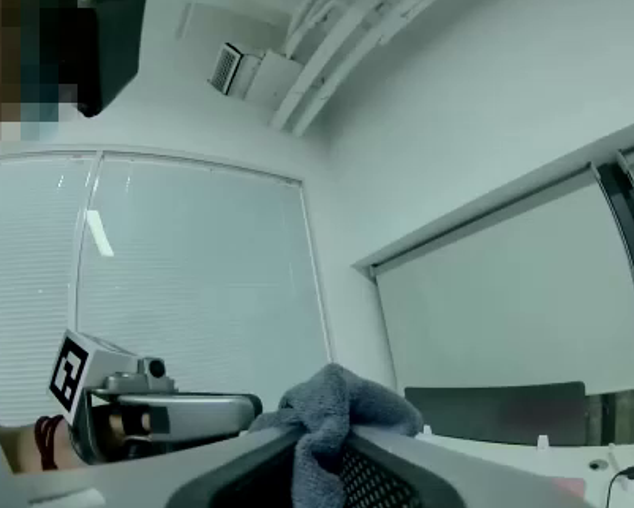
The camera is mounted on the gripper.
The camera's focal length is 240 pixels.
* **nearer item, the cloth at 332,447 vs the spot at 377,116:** cloth at 332,447
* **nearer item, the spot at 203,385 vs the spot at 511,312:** spot at 511,312
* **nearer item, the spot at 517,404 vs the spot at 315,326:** spot at 517,404
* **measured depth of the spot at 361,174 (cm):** 116.6
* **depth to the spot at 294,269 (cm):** 118.5
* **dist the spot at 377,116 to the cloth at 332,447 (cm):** 136.5
